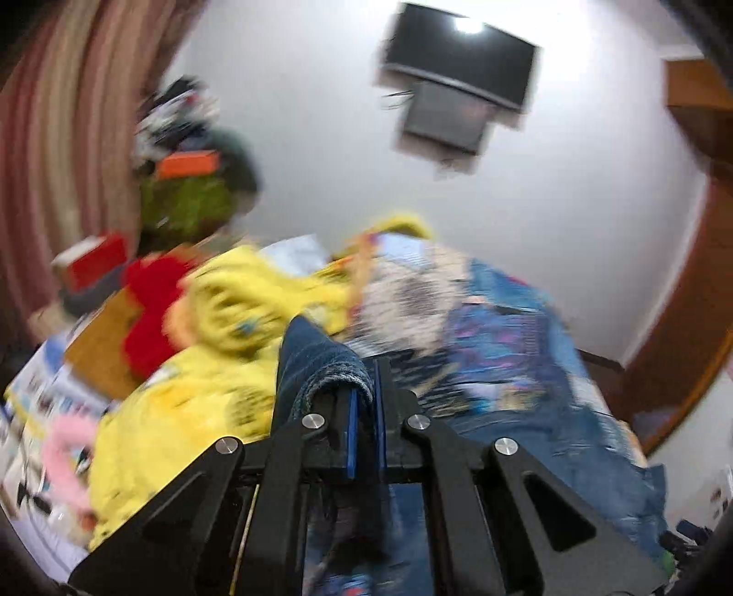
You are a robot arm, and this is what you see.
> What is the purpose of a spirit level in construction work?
A spirit level is used to check whether a surface is perfectly horizontal or vertical.
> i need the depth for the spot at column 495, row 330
~0.582 meters
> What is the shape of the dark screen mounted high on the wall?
The screen is rectangular.
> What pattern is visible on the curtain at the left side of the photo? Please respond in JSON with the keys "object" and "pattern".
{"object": "curtain", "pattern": "vertical stripes"}
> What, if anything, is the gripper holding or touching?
The gripper is holding a piece of blue denim fabric between its jaws.
